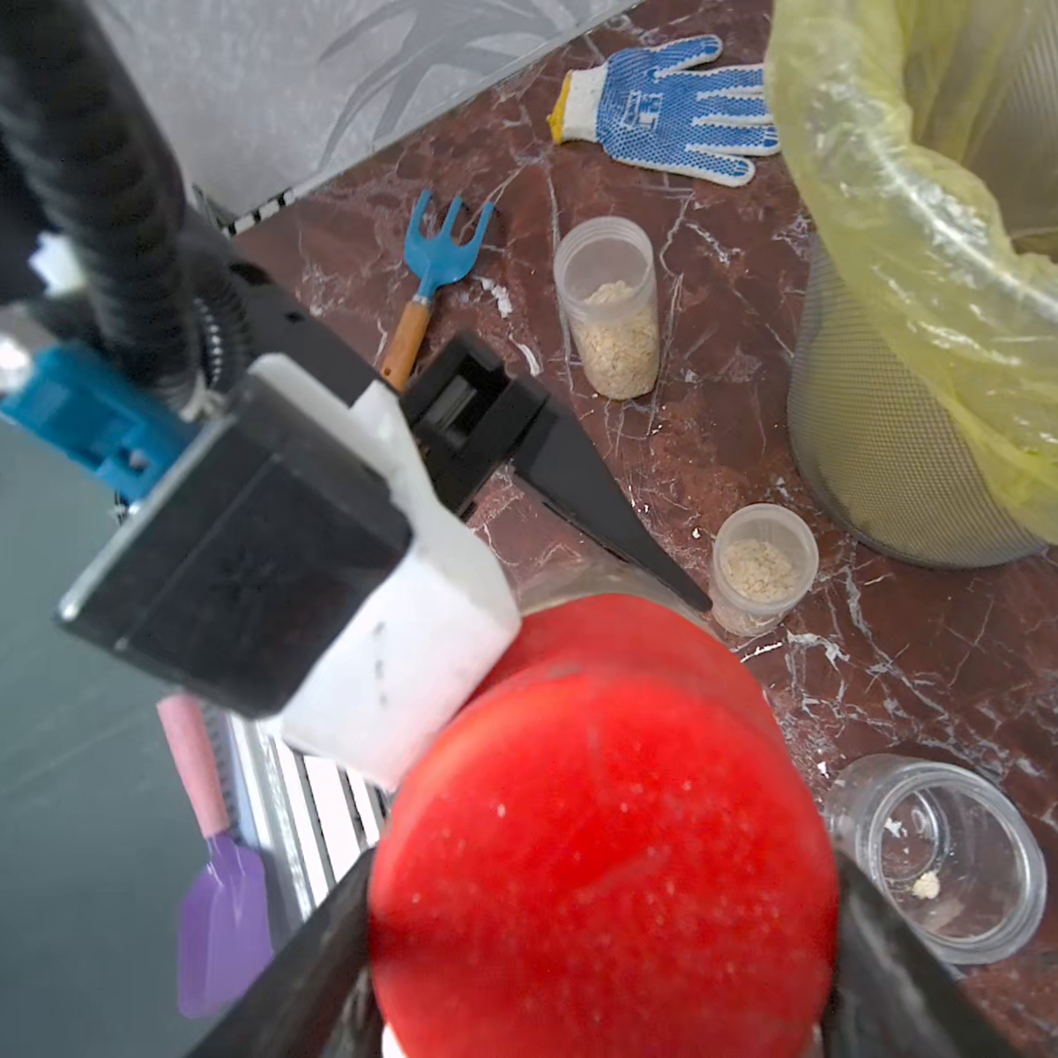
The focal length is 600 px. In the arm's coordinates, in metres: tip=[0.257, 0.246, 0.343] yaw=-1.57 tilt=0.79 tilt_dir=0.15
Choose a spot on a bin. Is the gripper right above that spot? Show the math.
Bin: at (914, 439)
Where the gripper would land: (598, 872)
Offset right in the image: about 0.124 m
Offset up in the image: about 0.145 m
Image right, in the arm's axes = (cos(yaw), sin(yaw)) = (cos(-1.57), sin(-1.57)) = (0.001, -1.000)
Image up, in the arm's axes = (-sin(yaw), cos(yaw)) = (1.000, 0.001)
Move = offset right * image right + offset up * image up = 0.124 * (0.001, -1.000) + 0.145 * (1.000, 0.001) = (0.145, -0.124) m
Goal = tip + move = (0.257, 0.246) + (0.145, -0.124) = (0.402, 0.122) m
Length of the move = sqrt(0.145^2 + (-0.124)^2) = 0.191 m
Lined up (within 0.02 m)? 0.191 >= 0.02, so no
